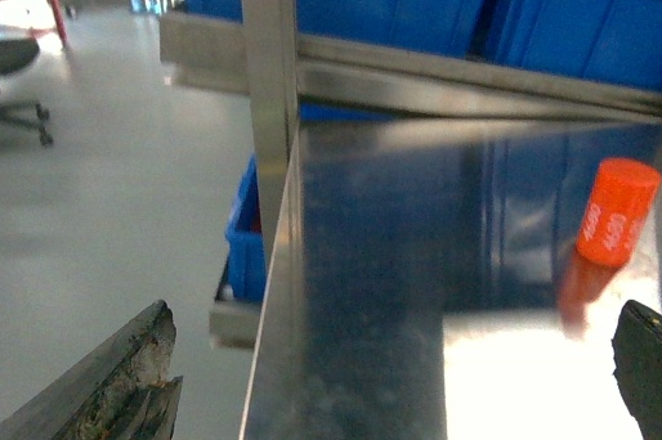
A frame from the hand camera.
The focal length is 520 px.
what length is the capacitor I'd guess 9.3 centimetres.
